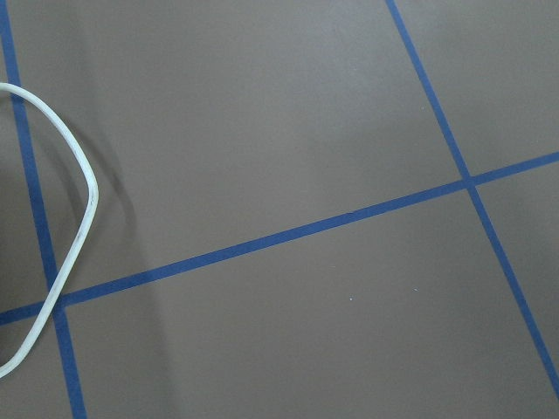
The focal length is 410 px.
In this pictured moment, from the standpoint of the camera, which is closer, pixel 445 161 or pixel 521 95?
pixel 445 161

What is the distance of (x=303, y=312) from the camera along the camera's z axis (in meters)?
0.366

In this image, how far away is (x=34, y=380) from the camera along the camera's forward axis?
323 mm

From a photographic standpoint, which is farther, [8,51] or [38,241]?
[8,51]

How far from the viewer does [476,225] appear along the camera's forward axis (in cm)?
41.2

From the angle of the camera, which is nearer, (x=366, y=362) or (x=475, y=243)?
(x=366, y=362)

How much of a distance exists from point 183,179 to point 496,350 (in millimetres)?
337

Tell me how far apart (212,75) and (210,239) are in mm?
168

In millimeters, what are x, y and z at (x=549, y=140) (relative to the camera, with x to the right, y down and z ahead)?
(301, -79, 450)

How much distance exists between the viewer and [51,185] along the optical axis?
362mm

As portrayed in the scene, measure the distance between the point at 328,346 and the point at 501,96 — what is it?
337mm

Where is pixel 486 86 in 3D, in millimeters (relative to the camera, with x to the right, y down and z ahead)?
(233, -140, 455)

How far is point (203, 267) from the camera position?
0.363 meters

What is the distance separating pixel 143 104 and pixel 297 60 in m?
0.164

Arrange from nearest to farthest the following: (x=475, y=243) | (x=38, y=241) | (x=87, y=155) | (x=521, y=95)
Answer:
(x=38, y=241)
(x=87, y=155)
(x=475, y=243)
(x=521, y=95)

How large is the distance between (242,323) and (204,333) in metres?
0.033

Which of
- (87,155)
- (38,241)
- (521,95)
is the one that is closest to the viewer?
(38,241)

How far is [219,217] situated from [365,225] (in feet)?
0.462

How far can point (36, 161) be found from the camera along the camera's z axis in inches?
14.35

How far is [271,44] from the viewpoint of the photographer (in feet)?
1.403

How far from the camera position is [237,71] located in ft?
1.361

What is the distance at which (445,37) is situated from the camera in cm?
46.3

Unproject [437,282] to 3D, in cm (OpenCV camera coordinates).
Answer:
(15.2, 6.9, 39.1)
